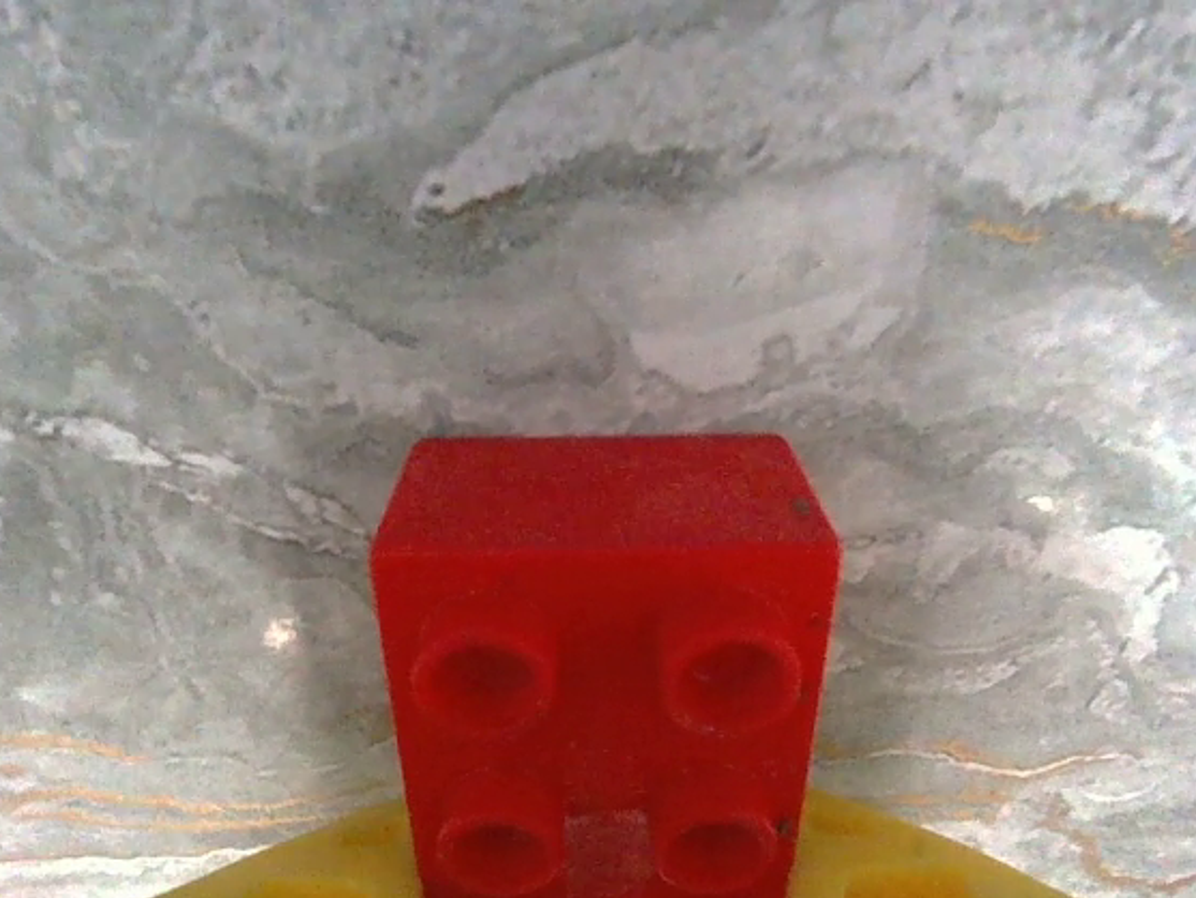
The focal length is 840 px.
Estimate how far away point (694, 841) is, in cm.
6.9
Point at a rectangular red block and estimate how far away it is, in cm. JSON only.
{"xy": [608, 606], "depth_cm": 5.9}
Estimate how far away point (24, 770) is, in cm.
8.9
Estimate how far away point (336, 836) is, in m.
0.079
